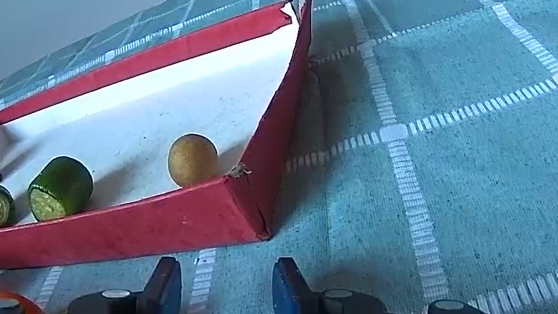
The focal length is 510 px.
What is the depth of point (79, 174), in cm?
28.6
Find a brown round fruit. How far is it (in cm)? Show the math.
Location: (192, 157)
Endpoints: (168, 167), (217, 150)
Size in the image = √((217 - 168)² + (167 - 150)²) = 52 px
Actual size ≈ 2.5 cm
Distance = focal length × actual size / size in the image = 510 × 2.5 / 52 = 24.5 cm
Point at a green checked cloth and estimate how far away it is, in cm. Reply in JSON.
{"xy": [536, 122], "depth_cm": 18.7}
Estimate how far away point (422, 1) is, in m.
0.337
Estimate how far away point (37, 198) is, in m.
0.276
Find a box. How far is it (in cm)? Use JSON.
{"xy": [226, 83], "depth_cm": 34.9}
